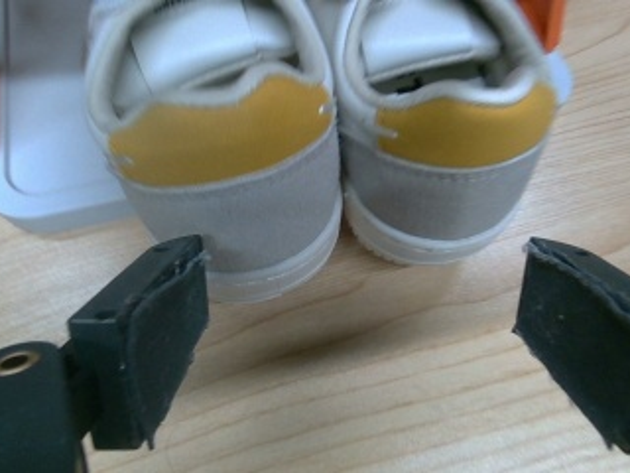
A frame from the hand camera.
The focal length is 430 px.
- Camera-to-shoes seen at column 329, row 188 range?
Options: 6.6 cm | 11.2 cm | 31.4 cm | 18.7 cm
- 11.2 cm
- Depth to the spot at column 44, row 198, please.
Options: 4.9 cm | 15.3 cm | 2.8 cm | 8.7 cm
- 15.3 cm
- Give the 3D distance separating the spot at column 497, row 369 and the shoes seen at column 329, row 188.
Options: 2.2 cm | 8.9 cm | 3.5 cm | 5.6 cm
- 8.9 cm
